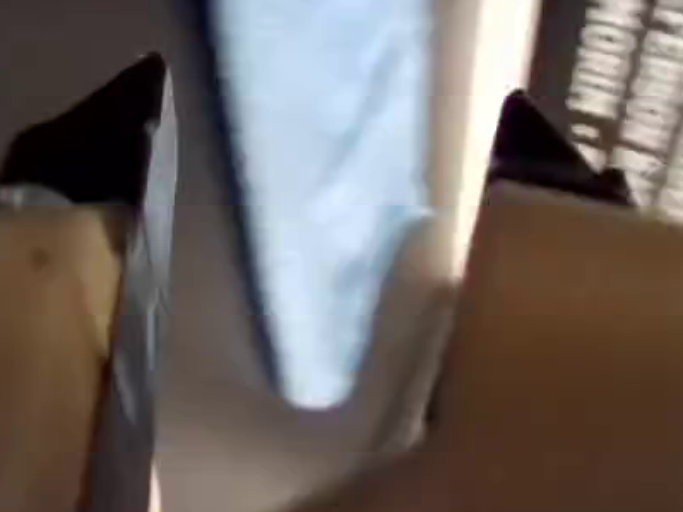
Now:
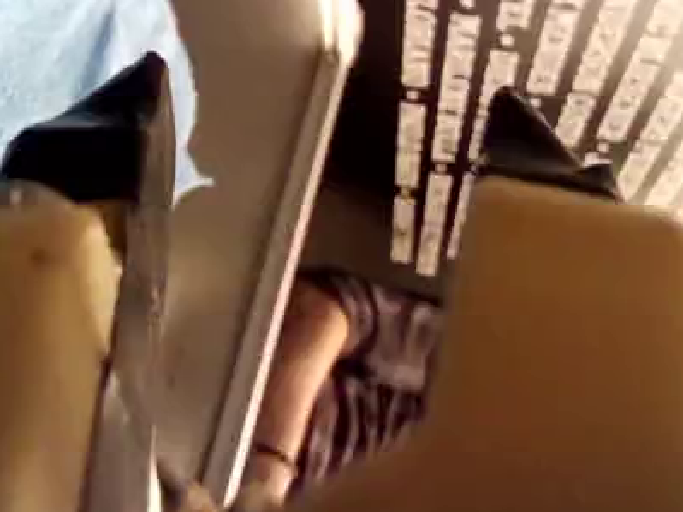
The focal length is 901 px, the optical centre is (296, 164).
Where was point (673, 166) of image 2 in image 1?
out of view
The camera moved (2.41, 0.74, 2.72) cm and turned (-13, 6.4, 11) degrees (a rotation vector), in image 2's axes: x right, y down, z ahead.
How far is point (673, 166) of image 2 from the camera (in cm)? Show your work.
Match in image 1: out of view, so can't triangulate
Estimated depth ≈ 100.7 cm
